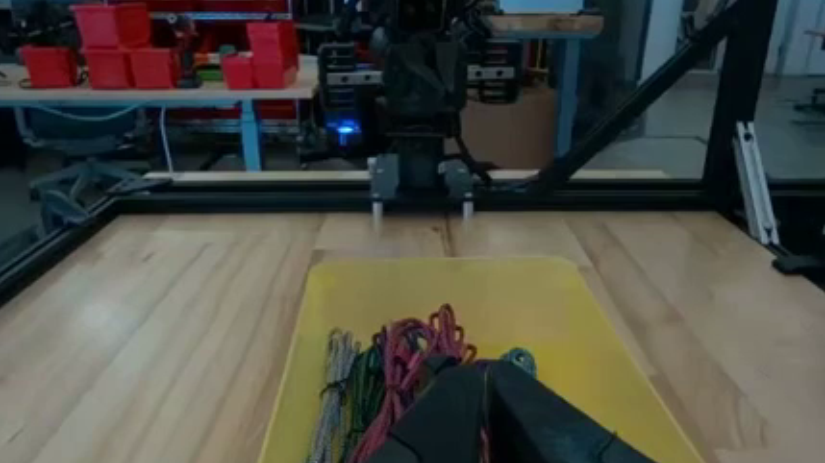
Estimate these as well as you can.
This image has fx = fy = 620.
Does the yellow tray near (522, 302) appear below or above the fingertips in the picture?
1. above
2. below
1. above
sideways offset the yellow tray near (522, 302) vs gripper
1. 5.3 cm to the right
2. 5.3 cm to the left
1. 5.3 cm to the right
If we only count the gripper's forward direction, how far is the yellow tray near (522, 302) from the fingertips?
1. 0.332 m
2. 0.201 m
1. 0.332 m
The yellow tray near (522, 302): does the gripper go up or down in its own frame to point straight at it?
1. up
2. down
2. down
